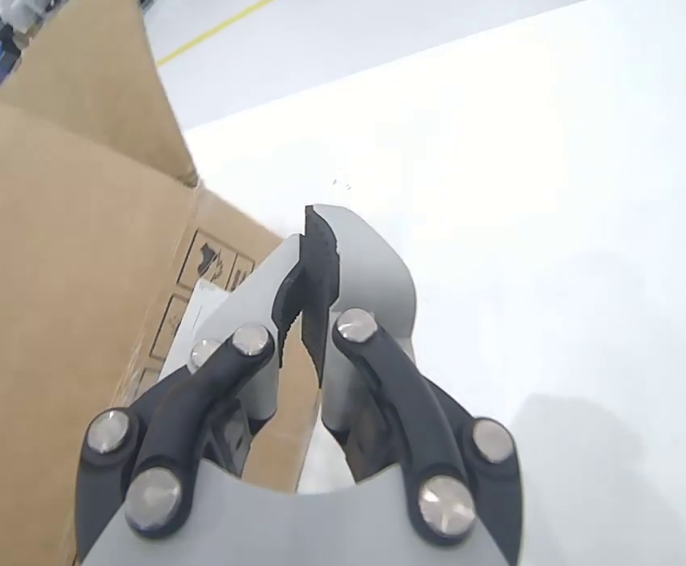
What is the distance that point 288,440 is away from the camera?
254 millimetres

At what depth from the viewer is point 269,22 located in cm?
203.7

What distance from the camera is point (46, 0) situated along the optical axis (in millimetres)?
3521

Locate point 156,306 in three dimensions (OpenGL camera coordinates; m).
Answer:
(-0.091, -0.012, -0.182)

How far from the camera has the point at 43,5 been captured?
3.513m

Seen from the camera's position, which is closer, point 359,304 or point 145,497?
point 145,497

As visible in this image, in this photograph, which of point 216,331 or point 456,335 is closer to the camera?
point 216,331

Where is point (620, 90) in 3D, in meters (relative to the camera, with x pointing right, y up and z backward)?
(0.186, 0.127, -0.249)

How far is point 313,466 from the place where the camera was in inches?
10.27

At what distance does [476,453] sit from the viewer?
0.235ft

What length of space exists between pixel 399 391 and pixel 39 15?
5642 millimetres

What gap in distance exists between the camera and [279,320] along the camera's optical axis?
0.320ft

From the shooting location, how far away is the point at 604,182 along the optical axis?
0.234m

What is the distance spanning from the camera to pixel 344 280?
0.329 ft

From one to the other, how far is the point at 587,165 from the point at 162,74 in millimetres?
3317

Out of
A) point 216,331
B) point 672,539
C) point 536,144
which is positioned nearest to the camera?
point 216,331

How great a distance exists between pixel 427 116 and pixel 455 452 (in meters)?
0.329

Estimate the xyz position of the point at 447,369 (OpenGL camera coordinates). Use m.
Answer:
(0.062, -0.053, -0.248)

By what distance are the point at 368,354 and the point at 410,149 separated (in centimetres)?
29.0

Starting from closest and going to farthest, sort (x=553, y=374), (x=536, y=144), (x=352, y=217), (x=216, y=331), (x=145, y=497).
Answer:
(x=145, y=497), (x=216, y=331), (x=352, y=217), (x=553, y=374), (x=536, y=144)

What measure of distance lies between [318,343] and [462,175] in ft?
0.757

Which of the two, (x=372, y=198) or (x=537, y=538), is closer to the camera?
(x=537, y=538)

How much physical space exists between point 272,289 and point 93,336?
0.113 m
